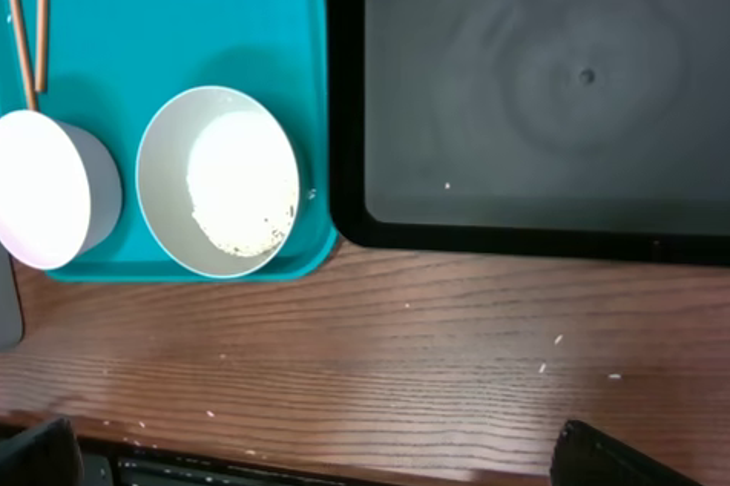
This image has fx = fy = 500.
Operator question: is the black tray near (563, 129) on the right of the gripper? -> yes
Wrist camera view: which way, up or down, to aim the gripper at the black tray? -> In the picture, up.
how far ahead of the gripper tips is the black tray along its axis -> That'd be 0.208 m.
